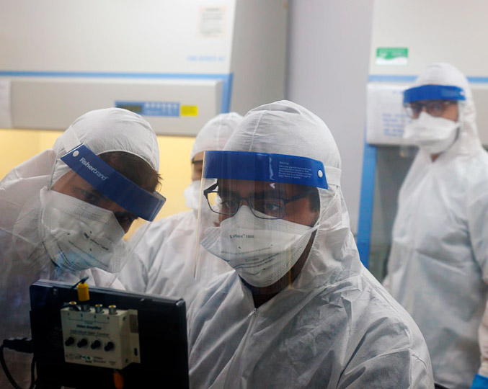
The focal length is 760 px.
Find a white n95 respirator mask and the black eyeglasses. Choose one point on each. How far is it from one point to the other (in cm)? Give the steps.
White n95 respirator mask: at (257, 246), depth ≈ 104.4 cm
Black eyeglasses: at (252, 201), depth ≈ 104.9 cm
Gap across the image ≈ 6.2 cm
Depth gap = 104.9 − 104.4 = 0.5 cm
Total distance = √(gap across the image² + depth gap²) = √(6.2² + 0.5²) = 6.2 cm
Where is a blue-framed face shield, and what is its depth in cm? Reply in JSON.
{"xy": [95, 212], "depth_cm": 106.0}
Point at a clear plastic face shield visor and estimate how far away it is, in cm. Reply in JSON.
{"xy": [258, 216], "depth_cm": 104.9}
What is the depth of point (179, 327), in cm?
90.0
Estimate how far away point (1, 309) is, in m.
1.083
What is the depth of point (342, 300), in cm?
107.4
